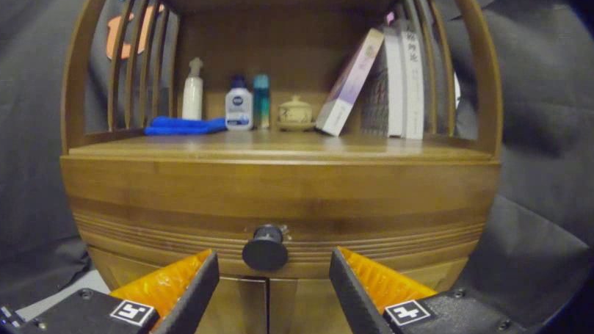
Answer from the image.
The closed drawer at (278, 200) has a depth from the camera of 216 millimeters.
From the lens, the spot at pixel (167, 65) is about 451 millimeters away.
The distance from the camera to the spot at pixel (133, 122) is 347 millimeters.
